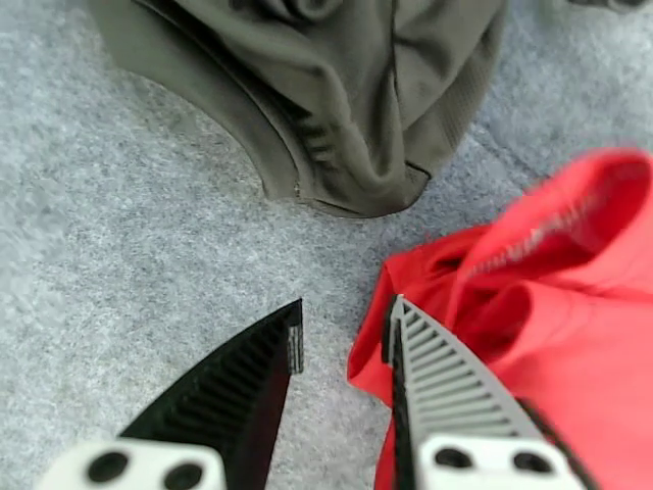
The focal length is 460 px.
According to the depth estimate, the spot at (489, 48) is six inches from the camera.
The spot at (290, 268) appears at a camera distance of eight inches.
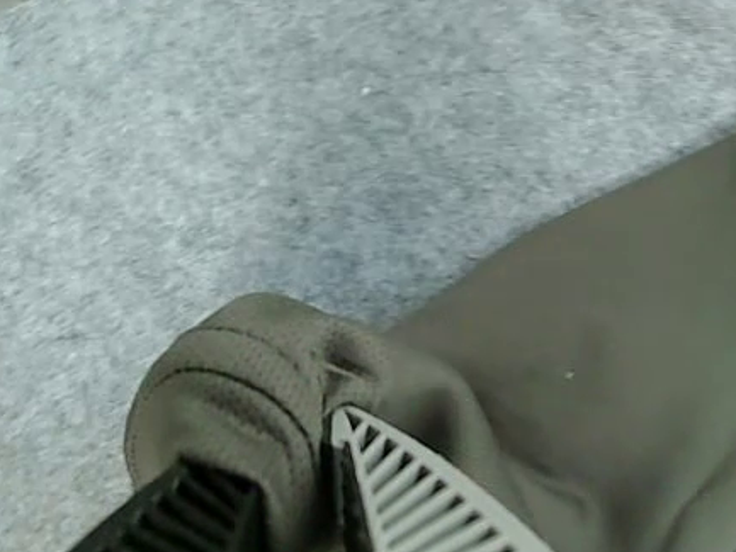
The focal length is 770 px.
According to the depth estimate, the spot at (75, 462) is ten inches from the camera.
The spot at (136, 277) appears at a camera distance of eleven inches.
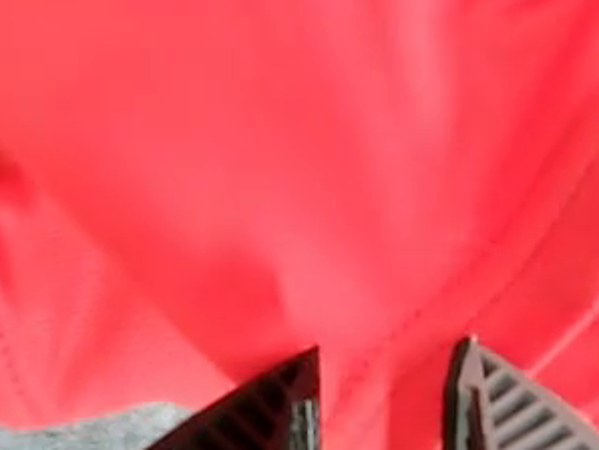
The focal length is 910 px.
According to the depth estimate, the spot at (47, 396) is six inches from the camera.
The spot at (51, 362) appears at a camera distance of six inches.
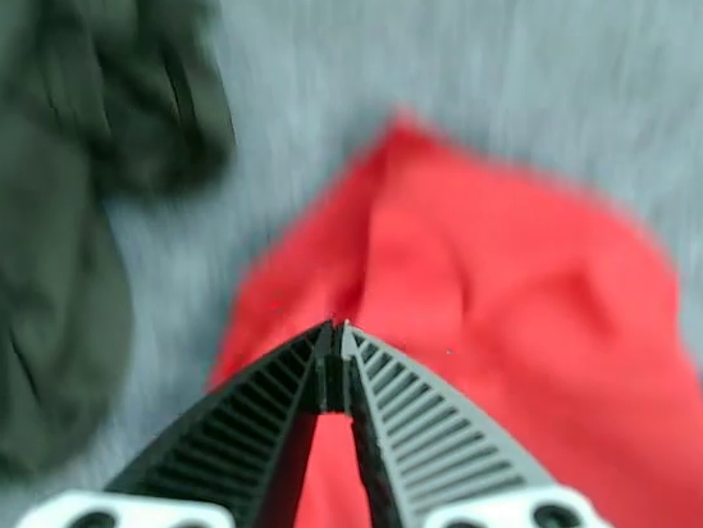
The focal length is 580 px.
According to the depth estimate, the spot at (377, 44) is eight inches from the camera.
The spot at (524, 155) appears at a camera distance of eight inches.
